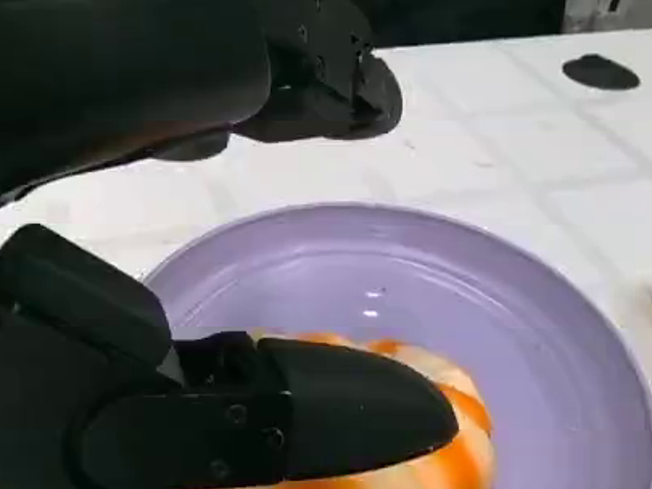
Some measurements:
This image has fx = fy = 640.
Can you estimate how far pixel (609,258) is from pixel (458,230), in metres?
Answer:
0.09
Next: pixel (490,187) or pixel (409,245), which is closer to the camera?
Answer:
pixel (409,245)
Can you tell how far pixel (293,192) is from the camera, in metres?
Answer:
0.37
